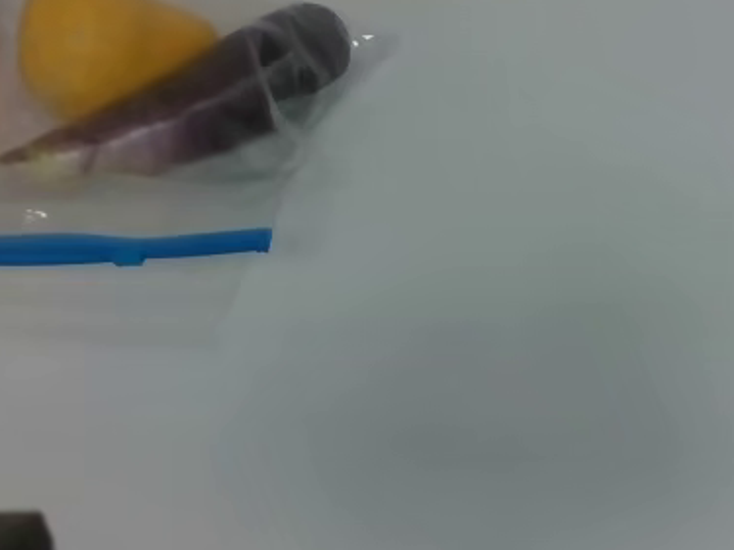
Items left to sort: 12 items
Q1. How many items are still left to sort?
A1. 12 items

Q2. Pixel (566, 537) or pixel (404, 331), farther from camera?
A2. pixel (404, 331)

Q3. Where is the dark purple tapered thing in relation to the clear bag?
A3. The dark purple tapered thing is inside the clear bag.

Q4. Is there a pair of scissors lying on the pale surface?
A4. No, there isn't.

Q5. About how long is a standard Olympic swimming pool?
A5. 50 metres

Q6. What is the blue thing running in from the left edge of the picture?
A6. A blue zip strip

